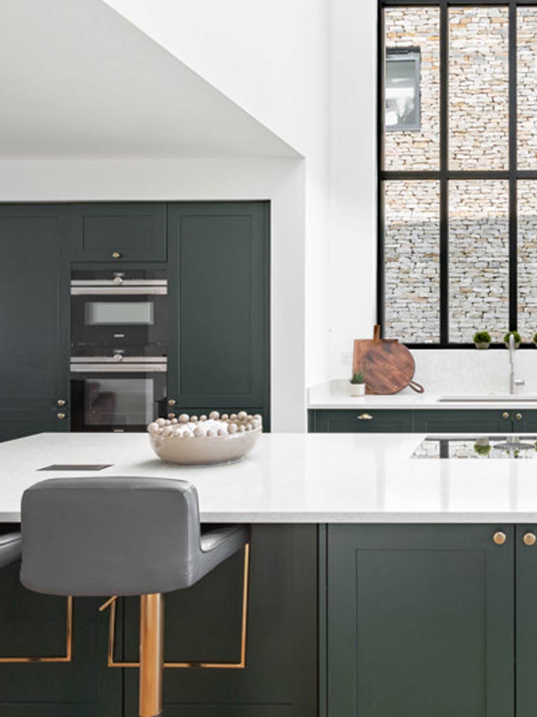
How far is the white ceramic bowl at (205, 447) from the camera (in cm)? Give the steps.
Edges: (149, 442), (260, 436)
Physical span ~ 38.1 cm
Span in pixels = sqrt((260 - 149)**2 + (442 - 436)**2) = 111 px
Focal length ~ 850 px
Depth = focal length * physical span / span in pixels = 850 * 38.1 / 111 = 291.8 cm
